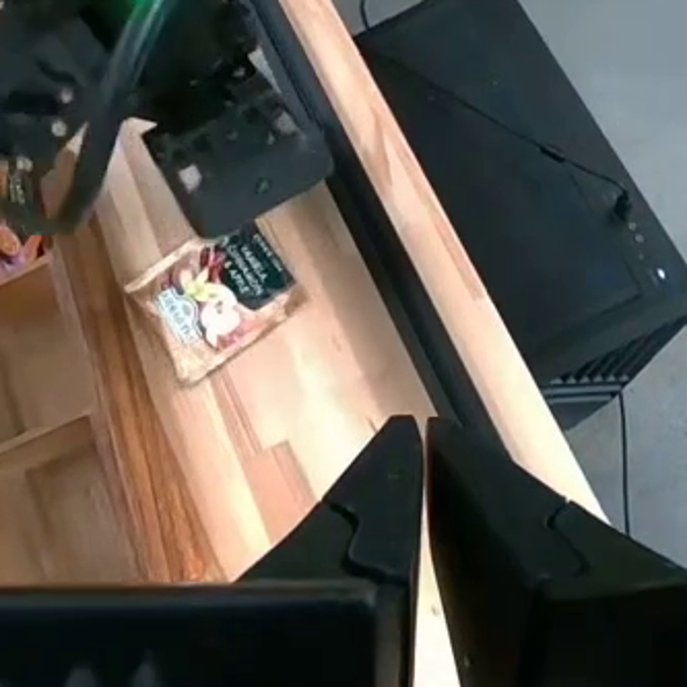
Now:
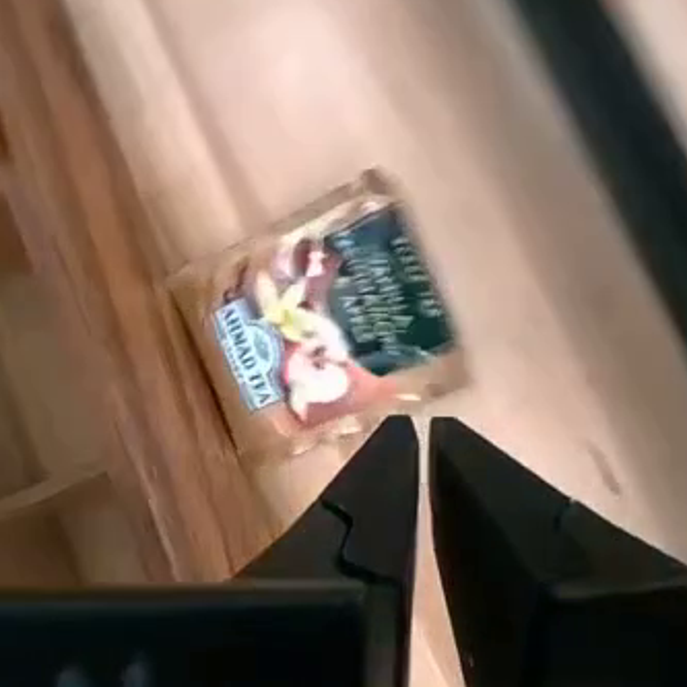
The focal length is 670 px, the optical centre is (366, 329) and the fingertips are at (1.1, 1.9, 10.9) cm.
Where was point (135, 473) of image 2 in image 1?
[104, 416]
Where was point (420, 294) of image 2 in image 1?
[271, 261]
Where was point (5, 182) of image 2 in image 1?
[49, 257]
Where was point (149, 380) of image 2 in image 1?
[113, 365]
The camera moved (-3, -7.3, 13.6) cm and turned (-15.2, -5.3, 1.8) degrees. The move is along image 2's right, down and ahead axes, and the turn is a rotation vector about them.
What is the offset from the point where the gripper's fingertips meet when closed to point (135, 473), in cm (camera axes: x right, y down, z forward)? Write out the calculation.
Match in image 1: (104, 416)
Lens distortion: small
Corrected for the turn = (104, 416) rotated by (15.2, 5.3, -1.8) degrees = (174, 244)
Parallax in y = 244 - 473 = -229 px
Pixels from centre = 244 - 329 = -85 px
Depth = (focal length * move down - pixels from centre * move ahead) / parallax = (670 * (-7.3) - (-85) * 13.6) / (-229) = (-4891 - (-1156)) / (-229) = -3735 / (-229) = 16.3 cm
Right of the camera = (x - centre x) * depth / focal length = (135 - 366) * 16.3 / 670 = -5.6 cm
Down from the camera = (y - centre y) * depth / focal length = (473 - 329) * 16.3 / 670 = 3.5 cm
From the fingertips = (right, down, depth) - fingertips = (-5.6, 3.5, 16.3) - (1.1, 1.9, 10.9) = (-6.7, 1.6, 5.4) cm
Would the fingertips close on that exact spot? no
